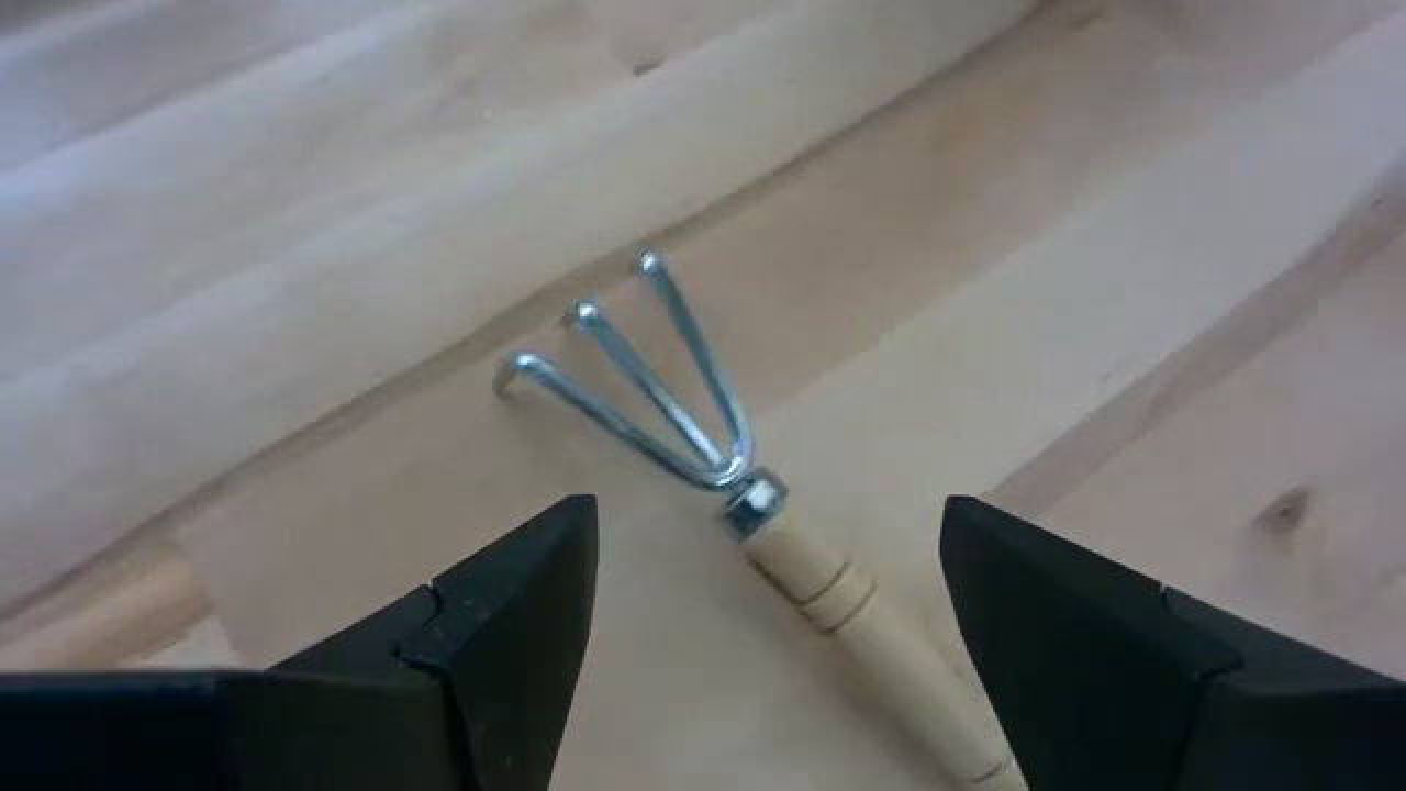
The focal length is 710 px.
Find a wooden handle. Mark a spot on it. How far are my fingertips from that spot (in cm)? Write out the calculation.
Where the fingertips would meet: at (775, 526), depth ≈ 11.0 cm
Wooden handle: at (831, 592), depth ≈ 14.3 cm
Forward = object depth - fingertip depth = 14.3 - 11.0 = 3.3 cm
Right of the fingertips ≈ 1.4 cm
Down from the fingertips ≈ 1.9 cm
Total distance = √(forward² + right² + down²) = √(3.3² + 1.4² + 1.9²) = 4.1 cm
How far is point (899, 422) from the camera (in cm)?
16.8
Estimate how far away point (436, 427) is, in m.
0.153
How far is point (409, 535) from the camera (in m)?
0.148
